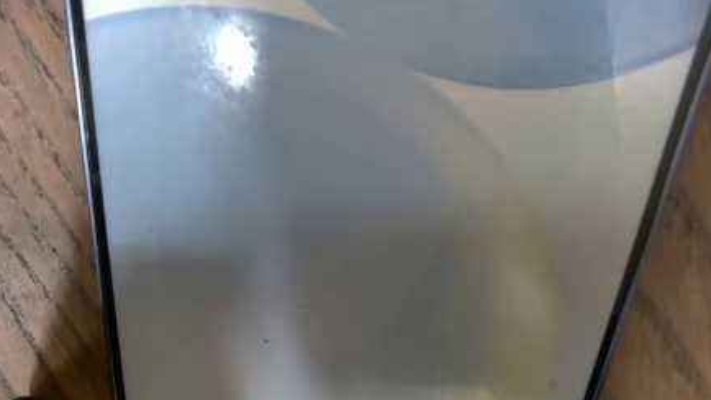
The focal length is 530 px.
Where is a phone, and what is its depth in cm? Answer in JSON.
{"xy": [387, 115], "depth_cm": 7.5}
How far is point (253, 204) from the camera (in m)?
0.080
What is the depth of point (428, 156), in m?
0.077
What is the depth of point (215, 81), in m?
0.073
